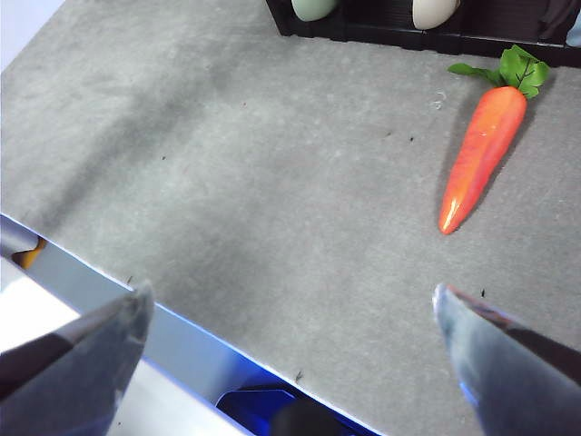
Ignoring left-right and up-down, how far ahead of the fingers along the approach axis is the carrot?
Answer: Measured along the approach axis, the fingertips are short of the carrot by 0.239 metres.
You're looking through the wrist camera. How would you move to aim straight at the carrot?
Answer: Before approaching the carrot, the arm must first move 0.171 metres right and 0.028 metres up.
